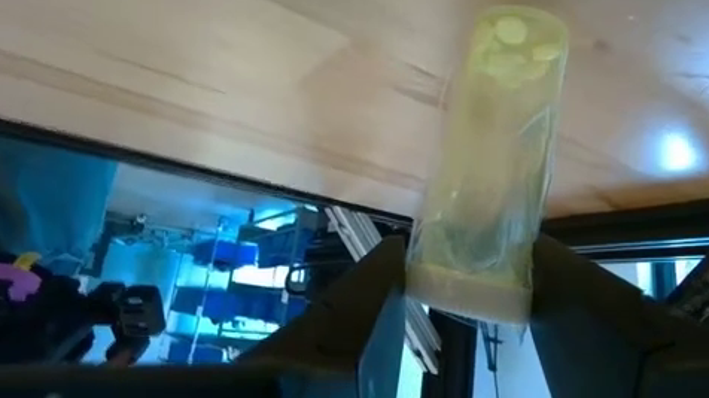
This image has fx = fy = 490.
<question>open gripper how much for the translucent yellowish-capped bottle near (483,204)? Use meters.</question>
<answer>approximately 0.025 m</answer>
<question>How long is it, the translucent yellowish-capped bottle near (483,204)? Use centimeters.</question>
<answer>approximately 6.8 cm</answer>
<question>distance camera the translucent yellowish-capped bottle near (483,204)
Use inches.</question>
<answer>approximately 4.0 in</answer>
